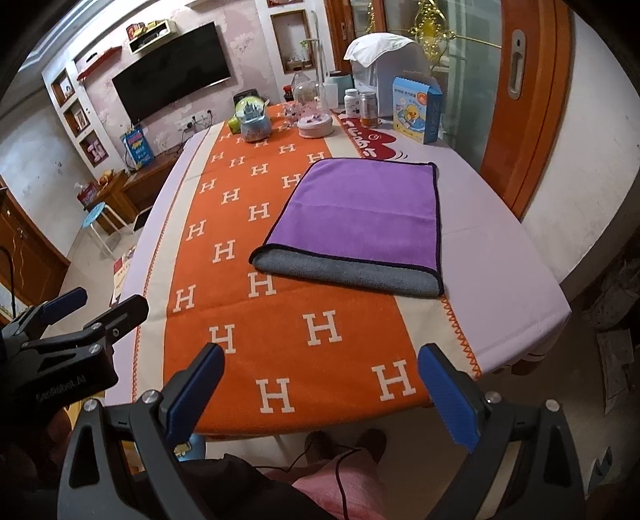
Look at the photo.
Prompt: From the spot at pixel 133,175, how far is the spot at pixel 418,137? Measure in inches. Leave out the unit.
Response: 105.8

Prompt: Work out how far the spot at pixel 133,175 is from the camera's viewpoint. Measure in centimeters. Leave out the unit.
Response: 186.6

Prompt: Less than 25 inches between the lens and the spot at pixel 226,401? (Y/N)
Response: Y

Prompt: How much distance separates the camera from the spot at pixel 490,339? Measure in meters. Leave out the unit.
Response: 0.274

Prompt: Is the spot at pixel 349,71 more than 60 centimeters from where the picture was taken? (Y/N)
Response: Y

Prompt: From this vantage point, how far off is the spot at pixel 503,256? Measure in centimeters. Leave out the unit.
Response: 34.1

